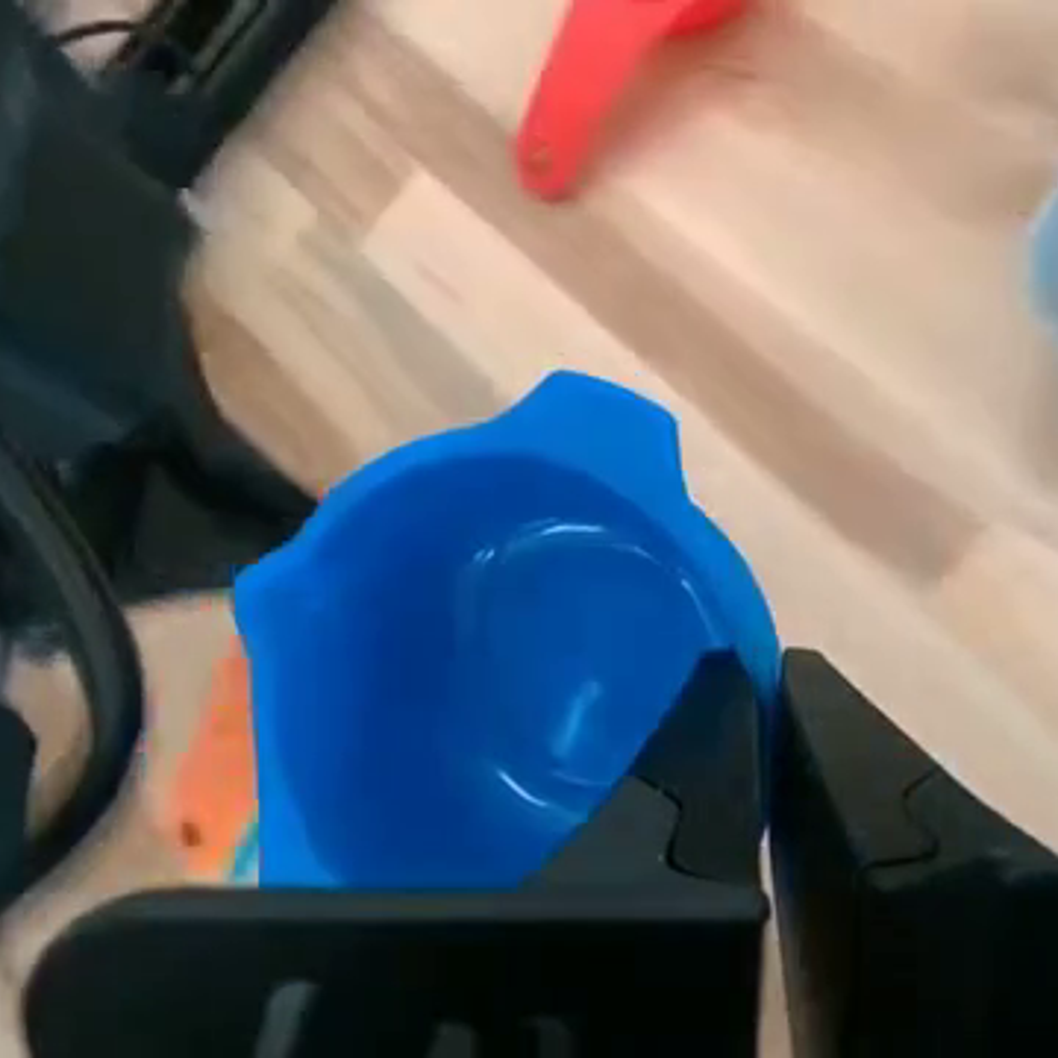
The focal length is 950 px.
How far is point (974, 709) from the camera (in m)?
0.28
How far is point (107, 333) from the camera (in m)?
0.16
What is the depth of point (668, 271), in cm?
34.4
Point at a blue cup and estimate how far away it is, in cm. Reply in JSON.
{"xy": [506, 586], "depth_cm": 13.3}
